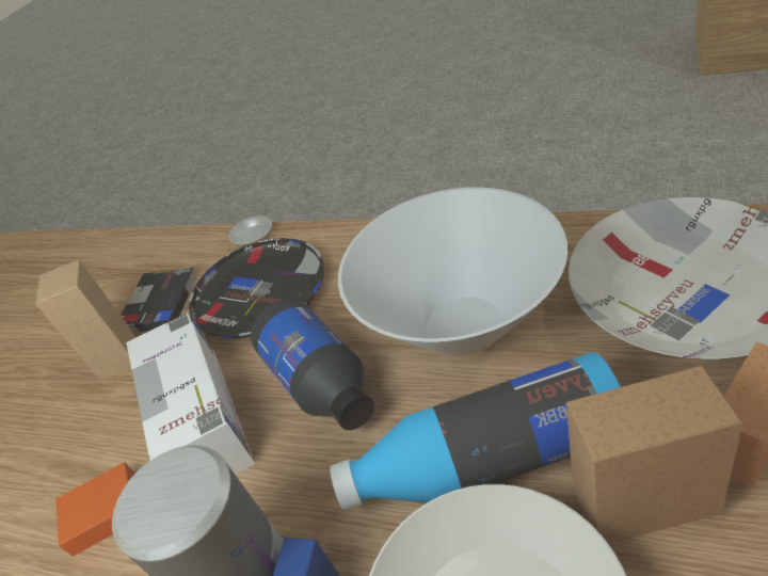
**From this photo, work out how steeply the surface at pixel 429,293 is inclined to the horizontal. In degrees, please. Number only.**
54

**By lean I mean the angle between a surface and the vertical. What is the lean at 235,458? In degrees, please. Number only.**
0

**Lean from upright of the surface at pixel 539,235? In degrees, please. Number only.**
34

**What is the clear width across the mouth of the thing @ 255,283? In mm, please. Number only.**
134

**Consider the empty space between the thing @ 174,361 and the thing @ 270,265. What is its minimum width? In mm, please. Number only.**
10

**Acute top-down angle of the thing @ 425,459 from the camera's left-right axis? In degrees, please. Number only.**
13

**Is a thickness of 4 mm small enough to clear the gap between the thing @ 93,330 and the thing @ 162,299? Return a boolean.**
True

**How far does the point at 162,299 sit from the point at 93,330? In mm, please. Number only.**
97

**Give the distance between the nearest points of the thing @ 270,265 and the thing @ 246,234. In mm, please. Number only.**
6

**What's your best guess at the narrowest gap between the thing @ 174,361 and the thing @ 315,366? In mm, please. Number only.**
36

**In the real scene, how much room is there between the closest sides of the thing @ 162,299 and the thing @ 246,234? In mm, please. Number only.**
48

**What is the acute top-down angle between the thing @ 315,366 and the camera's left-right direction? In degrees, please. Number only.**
55

